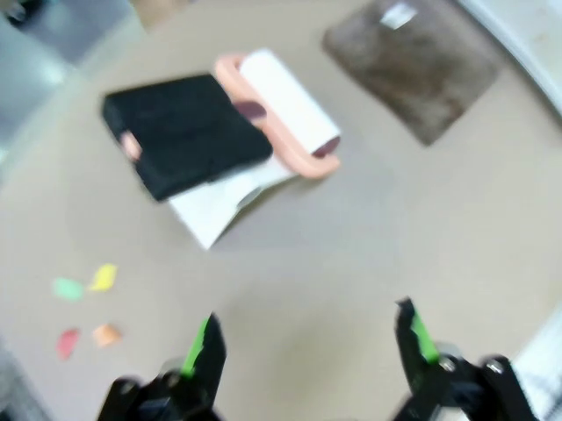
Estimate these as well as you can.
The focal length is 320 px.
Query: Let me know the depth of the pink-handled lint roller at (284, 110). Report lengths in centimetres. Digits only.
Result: 25.0
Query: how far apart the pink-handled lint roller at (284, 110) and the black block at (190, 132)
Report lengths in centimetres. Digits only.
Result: 9.7
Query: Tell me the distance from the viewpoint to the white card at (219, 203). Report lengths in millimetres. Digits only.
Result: 249
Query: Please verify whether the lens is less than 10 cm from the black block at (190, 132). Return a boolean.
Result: false
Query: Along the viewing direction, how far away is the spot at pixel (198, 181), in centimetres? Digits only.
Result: 17.4
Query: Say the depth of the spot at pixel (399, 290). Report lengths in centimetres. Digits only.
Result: 28.6
